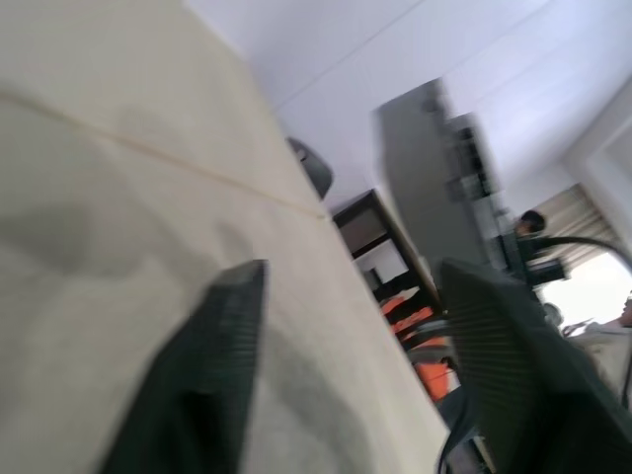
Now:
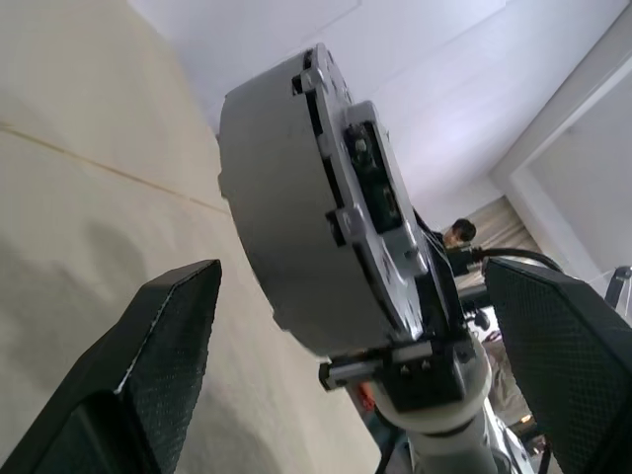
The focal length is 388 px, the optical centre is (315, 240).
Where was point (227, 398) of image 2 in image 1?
[321, 364]
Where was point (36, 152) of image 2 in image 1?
[173, 164]
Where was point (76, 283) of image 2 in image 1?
[212, 264]
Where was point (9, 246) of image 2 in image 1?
[171, 235]
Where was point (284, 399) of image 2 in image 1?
[364, 372]
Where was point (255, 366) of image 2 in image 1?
[339, 341]
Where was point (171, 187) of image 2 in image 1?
[261, 187]
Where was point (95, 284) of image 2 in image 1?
[224, 266]
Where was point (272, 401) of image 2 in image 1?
[354, 372]
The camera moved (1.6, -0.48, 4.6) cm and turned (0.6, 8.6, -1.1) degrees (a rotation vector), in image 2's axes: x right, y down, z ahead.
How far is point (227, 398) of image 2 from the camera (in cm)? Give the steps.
Same point in image 1: (321, 364)
Lens distortion: small
Corrected for the turn = (321, 364) rotated by (-0.6, -8.6, 1.1) degrees = (260, 369)
Shift in x = 260 − 227 = 33 px
Pixels from centre = 260 − 315 = -55 px
Depth = (focal length × move right − pixels from centre × move ahead) / shift = (388 × 1.6 − (-55) × 4.6) / 33 = (620.8 − (-253)) / 33 = 873.8 / 33 = 26.5 cm
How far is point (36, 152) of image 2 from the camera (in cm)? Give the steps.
Same point in image 1: (173, 164)
Lens distortion: too large to triangulate
Depth ≈ 21.8 cm
